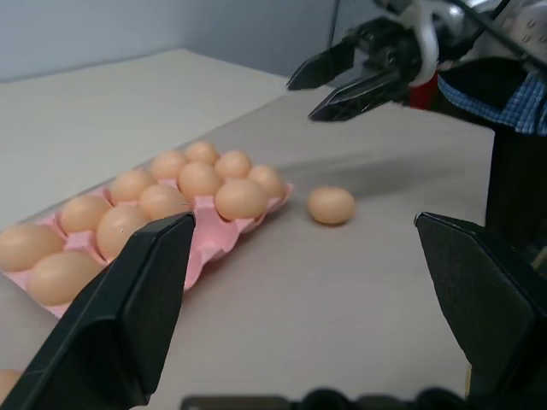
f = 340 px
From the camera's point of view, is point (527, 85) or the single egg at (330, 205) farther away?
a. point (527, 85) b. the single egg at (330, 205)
a
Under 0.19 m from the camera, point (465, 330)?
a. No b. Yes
b
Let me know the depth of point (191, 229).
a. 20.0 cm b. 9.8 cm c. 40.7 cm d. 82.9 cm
b
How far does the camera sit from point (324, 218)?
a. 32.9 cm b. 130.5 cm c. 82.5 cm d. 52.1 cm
a
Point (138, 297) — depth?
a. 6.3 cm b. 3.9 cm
a
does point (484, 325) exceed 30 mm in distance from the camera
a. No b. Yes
b
